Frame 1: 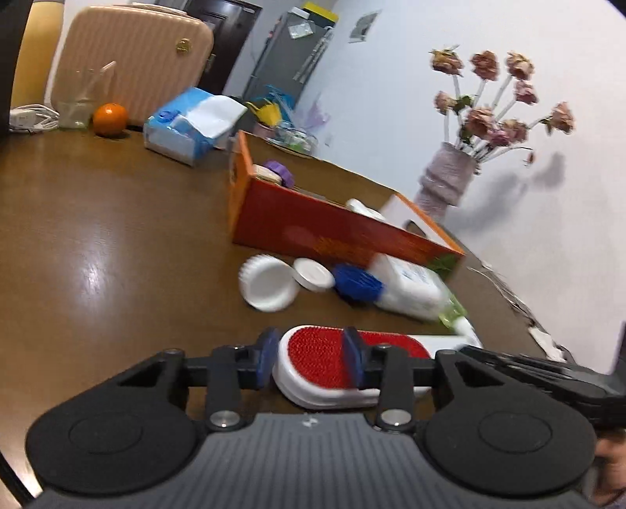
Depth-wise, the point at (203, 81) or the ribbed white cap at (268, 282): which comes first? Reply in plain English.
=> The ribbed white cap at (268, 282).
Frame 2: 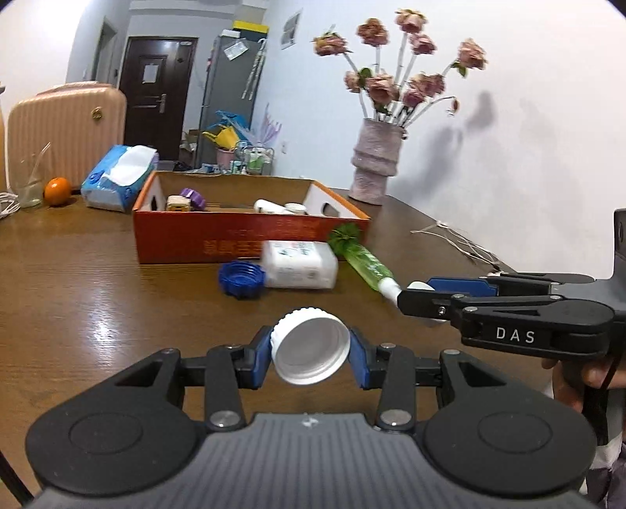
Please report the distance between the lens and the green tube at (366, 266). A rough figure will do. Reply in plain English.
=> It's roughly 39 centimeters from the lens.
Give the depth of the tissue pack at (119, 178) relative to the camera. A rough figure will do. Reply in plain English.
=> Around 42 centimeters.
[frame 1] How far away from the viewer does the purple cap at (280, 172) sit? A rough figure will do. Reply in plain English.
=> Close to 42 centimeters.
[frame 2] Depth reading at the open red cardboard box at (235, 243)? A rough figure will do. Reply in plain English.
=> 36 centimeters.
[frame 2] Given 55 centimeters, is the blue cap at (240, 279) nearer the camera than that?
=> Yes.
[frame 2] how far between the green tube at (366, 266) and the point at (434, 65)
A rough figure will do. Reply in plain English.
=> I'd say 83 centimeters.
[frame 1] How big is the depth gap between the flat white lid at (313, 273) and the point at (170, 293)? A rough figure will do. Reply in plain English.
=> Roughly 9 centimeters.
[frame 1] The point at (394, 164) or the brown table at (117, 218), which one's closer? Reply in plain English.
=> The brown table at (117, 218) is nearer.
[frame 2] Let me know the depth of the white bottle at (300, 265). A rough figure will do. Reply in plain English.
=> Estimated at 33 centimeters.
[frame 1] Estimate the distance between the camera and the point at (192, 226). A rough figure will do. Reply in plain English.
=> The depth is 27 centimeters.
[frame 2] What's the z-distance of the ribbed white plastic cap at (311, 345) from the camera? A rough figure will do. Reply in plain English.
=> Depth: 14 centimeters.
